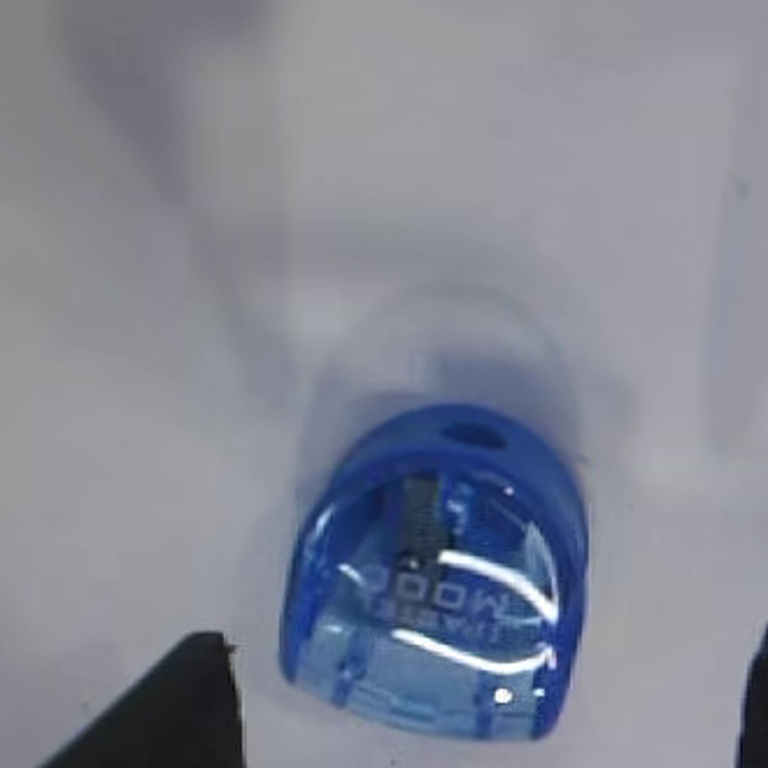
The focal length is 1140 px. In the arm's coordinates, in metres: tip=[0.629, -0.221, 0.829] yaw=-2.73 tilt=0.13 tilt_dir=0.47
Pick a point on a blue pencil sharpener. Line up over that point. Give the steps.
Blue pencil sharpener: pixel (436, 576)
Where the gripper would land: (495, 585)
Offset right in the picture ≈ -0.007 m
Offset up in the picture ≈ 0.001 m
Picture right, in the arm's axes = (cos(yaw), sin(yaw)) = (cos(-2.73), sin(-2.73)) = (-0.916, -0.400)
Picture up, in the arm's axes = (-sin(yaw), cos(yaw)) = (0.400, -0.916)
Move = offset right × picture right + offset up × picture up = -0.007 × (-0.916, -0.400) + 0.001 × (0.400, -0.916) = (0.007, 0.002) m
New position = tip + move = (0.629, -0.221) + (0.007, 0.002) = (0.636, -0.219) m
Length of the move = √(0.007² + 0.002²) = 0.007 m
Lined up before the move (within 0.02 m)? 0.007 < 0.02, so yes
